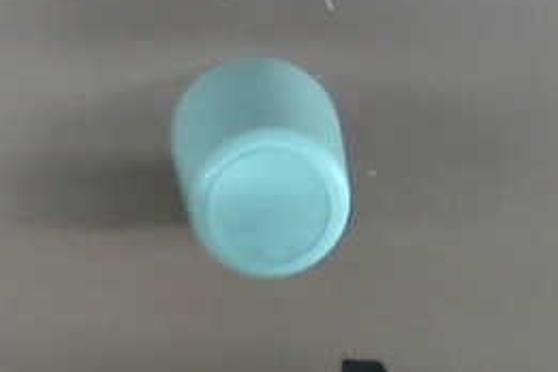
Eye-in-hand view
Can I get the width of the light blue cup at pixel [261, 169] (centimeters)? 6.2
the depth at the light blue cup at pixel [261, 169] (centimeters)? 29.0
